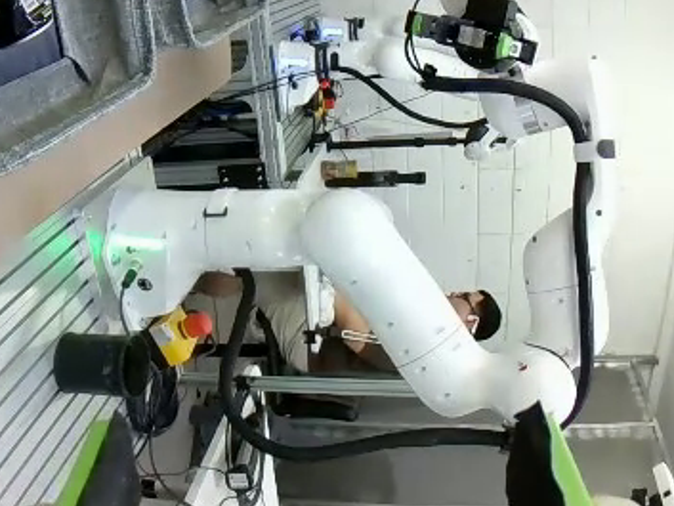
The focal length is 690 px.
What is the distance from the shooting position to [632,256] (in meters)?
3.748

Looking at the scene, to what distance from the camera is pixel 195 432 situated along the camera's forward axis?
1.189 metres

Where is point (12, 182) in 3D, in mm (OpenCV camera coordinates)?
(-257, -56, 507)

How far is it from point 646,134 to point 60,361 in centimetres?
344.2

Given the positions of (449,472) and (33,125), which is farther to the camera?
(449,472)

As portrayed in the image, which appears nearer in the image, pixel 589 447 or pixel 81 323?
pixel 81 323

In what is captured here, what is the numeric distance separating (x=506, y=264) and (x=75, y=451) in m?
3.339

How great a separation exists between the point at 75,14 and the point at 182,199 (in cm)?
40.7

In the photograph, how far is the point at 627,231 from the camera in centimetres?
370.1

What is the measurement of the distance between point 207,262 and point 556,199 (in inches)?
123.35

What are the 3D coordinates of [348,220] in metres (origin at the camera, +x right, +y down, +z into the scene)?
(0.015, -0.040, 0.850)

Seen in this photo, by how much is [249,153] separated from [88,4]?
164.7 centimetres

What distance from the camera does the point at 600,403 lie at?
3963mm

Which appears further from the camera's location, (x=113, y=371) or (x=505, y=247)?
(x=505, y=247)

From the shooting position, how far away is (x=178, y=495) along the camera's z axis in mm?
1028

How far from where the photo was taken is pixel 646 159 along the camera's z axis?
11.579 feet

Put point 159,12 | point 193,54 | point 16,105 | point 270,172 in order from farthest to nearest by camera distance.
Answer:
point 270,172 → point 193,54 → point 159,12 → point 16,105

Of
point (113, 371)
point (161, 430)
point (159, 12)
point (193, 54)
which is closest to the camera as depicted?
point (159, 12)

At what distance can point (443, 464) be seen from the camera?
3663 millimetres

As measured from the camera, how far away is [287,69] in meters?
1.978

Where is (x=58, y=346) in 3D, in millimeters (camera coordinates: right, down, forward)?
(-351, 119, 822)

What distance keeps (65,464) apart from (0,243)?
444mm

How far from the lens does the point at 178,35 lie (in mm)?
665
